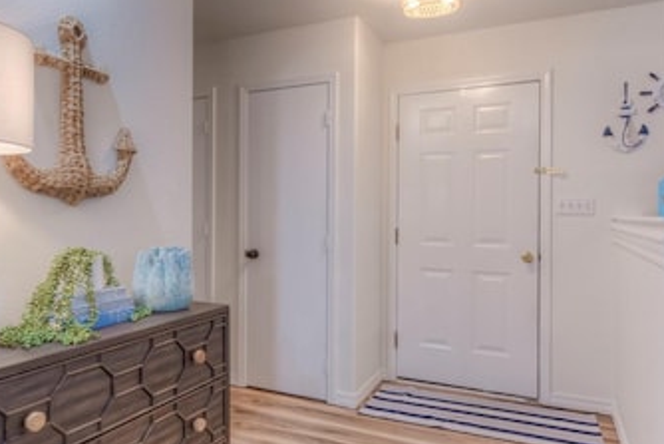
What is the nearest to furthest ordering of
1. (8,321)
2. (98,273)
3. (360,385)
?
(8,321), (98,273), (360,385)

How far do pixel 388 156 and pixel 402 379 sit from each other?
154 centimetres

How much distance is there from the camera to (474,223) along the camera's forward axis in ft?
10.8

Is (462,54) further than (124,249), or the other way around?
(462,54)

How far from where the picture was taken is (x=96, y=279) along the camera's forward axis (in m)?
1.68

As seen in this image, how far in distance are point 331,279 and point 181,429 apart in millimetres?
1597

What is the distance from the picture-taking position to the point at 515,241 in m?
3.20

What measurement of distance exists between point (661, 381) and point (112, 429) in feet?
5.68

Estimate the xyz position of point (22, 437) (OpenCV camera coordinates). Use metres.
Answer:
(-0.70, 0.48, 1.08)

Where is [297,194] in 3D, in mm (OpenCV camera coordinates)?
(-236, -180, 3154)

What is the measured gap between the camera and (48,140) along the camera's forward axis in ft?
4.93

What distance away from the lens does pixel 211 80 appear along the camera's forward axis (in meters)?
3.34

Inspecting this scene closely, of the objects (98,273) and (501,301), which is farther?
(501,301)

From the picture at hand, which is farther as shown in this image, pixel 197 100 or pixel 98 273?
pixel 197 100

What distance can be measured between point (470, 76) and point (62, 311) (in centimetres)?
282

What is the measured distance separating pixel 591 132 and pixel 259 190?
2027 mm

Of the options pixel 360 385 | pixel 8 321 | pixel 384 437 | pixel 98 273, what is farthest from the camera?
pixel 360 385

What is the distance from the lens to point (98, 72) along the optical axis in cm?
164

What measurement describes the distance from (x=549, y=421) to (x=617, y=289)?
818 mm

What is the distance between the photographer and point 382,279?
3.51 meters

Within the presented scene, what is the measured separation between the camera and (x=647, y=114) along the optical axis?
2.94 m

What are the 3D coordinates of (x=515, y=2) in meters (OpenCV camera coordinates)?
(1.01, -1.22, 2.84)

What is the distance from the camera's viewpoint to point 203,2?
2687 millimetres
